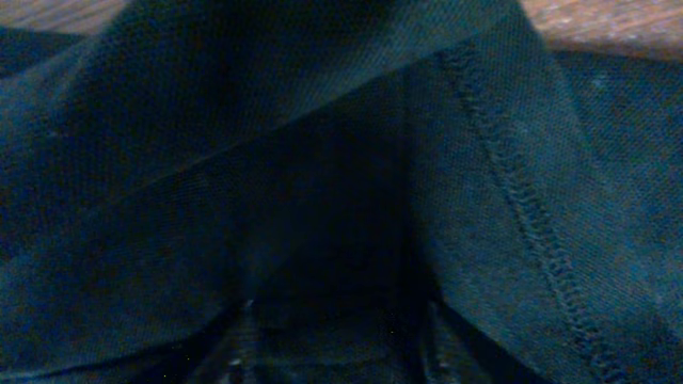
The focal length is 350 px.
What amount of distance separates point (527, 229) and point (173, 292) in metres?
0.10

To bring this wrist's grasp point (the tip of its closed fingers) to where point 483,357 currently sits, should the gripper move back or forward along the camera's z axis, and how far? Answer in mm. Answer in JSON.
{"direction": "back", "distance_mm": 33}

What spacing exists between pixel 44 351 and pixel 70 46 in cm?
9.8

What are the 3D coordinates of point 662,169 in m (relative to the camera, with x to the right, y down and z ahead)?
(0.078, -0.005, 0.082)

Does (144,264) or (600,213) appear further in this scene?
(144,264)

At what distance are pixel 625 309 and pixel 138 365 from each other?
0.15m

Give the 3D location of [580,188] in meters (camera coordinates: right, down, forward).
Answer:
(0.061, -0.001, 0.086)

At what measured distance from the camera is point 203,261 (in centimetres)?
10.6

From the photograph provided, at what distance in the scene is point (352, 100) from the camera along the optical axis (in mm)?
93

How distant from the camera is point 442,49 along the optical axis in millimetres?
87

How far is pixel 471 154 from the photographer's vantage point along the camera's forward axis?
0.09 metres

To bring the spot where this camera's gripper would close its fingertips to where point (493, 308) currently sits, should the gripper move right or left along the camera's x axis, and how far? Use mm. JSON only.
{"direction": "right", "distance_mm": 42}

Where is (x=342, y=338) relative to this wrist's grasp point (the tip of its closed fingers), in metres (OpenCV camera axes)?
(0.001, 0.009, 0.008)

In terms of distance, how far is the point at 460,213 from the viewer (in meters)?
0.09

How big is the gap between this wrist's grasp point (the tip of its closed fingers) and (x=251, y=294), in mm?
29

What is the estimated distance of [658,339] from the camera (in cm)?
8.5

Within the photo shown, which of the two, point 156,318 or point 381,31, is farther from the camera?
point 156,318

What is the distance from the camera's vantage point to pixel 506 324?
0.09 meters

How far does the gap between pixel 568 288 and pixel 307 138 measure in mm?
79

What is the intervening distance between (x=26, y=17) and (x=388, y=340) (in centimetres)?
15.5

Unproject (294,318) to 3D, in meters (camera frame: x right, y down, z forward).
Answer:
(-0.013, 0.039, 0.105)

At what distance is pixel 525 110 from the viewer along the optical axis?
0.09 m

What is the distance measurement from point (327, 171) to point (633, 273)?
0.271 feet

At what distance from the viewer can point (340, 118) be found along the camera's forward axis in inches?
3.71
